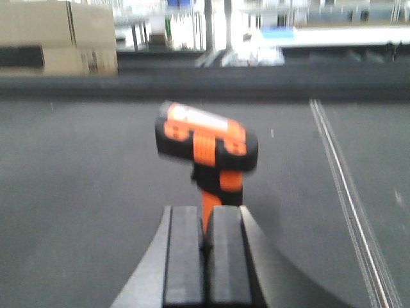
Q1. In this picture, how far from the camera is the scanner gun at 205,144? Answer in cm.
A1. The camera is 30.3 centimeters from the scanner gun at 205,144.

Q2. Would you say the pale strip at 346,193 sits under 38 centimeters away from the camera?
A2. no

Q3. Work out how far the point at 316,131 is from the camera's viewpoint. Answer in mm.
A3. Somewhere near 678 millimeters.

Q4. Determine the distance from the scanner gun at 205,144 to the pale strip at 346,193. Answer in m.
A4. They're about 0.285 meters apart.

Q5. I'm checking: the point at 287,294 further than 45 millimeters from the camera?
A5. yes

